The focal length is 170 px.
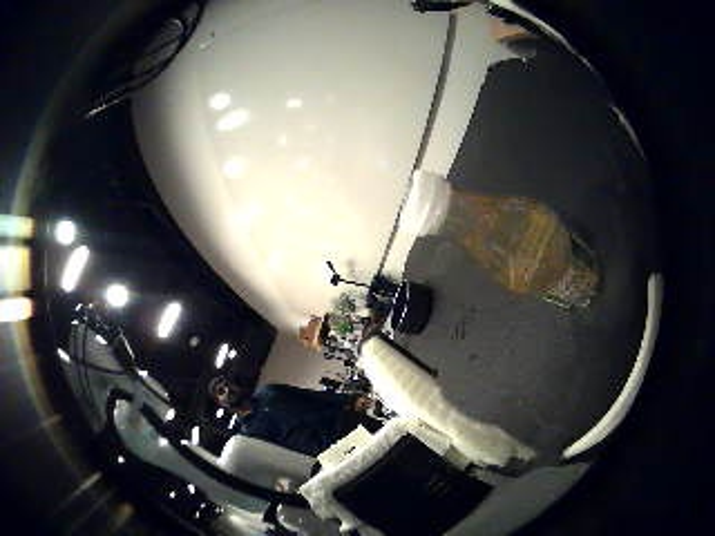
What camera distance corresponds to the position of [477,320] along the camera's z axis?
0.29m

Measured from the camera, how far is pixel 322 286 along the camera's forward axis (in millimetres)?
1840

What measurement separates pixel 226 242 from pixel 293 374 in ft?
14.13

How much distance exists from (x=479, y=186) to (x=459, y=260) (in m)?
0.22

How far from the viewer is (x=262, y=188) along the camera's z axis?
3.318ft

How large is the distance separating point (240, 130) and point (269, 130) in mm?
218

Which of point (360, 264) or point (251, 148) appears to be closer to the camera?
point (251, 148)

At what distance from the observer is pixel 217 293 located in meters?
3.17

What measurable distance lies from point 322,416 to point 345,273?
1.08m

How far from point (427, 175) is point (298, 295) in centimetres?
236.6

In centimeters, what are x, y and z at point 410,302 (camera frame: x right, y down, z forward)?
(15.8, 12.1, 52.7)

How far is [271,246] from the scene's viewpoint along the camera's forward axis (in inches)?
59.95

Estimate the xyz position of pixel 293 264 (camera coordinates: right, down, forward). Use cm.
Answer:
(-63.7, 1.0, 165.6)

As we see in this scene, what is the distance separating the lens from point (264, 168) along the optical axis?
2.900 ft

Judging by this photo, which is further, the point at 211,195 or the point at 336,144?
the point at 211,195

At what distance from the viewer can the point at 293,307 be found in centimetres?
269.1

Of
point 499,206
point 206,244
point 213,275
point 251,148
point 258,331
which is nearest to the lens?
point 499,206

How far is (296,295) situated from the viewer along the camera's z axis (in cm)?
228.5

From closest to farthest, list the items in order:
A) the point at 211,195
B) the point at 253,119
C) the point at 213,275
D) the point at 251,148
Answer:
the point at 253,119, the point at 251,148, the point at 211,195, the point at 213,275

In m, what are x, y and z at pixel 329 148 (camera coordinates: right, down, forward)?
(-0.138, -0.541, 0.726)

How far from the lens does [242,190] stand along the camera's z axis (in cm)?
105.9

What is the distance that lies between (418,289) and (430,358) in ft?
0.73

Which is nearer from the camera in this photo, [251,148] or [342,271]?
[251,148]
